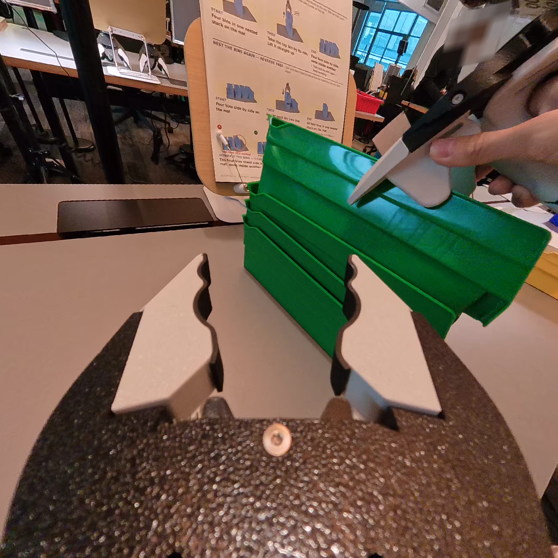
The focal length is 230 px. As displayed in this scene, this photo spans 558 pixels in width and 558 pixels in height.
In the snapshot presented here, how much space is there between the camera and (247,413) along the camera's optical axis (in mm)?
264

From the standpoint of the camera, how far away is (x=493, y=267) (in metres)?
0.172

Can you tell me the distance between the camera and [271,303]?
0.382m

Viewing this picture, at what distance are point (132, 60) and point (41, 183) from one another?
32.13 inches

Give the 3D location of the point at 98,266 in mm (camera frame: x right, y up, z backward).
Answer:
(-270, 19, -350)

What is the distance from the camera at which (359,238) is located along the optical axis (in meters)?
0.240

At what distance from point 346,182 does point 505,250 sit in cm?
14.0

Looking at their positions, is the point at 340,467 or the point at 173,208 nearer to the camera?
the point at 340,467

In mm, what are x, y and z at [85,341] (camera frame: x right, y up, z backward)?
(-226, -73, -274)

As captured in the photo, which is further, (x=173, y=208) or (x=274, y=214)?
(x=173, y=208)

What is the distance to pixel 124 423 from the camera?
0.185ft

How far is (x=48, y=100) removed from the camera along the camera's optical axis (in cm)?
127.6

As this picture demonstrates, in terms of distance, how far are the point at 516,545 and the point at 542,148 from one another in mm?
195

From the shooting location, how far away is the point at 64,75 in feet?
3.558

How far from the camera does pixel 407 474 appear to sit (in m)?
0.045

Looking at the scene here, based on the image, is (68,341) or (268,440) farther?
(68,341)

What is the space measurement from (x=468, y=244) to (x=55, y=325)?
43.0 cm

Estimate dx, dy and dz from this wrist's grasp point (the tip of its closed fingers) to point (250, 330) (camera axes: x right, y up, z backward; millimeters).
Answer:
(-41, -89, -185)

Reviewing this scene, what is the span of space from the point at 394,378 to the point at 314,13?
582mm

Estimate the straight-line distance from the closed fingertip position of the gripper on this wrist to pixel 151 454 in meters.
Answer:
0.119

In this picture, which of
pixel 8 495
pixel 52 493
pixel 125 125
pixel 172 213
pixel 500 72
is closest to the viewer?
pixel 52 493

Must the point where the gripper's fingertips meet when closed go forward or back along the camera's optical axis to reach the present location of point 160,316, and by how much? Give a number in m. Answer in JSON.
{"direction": "back", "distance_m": 0.066}

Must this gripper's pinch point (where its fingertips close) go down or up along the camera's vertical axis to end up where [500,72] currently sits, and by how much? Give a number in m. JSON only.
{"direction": "up", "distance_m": 0.111}

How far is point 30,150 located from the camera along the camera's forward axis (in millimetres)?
1114

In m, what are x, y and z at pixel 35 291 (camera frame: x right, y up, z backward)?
(-0.312, -0.015, -0.300)

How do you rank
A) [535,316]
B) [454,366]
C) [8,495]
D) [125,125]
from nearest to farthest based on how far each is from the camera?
[454,366], [8,495], [535,316], [125,125]

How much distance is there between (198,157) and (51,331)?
307 mm
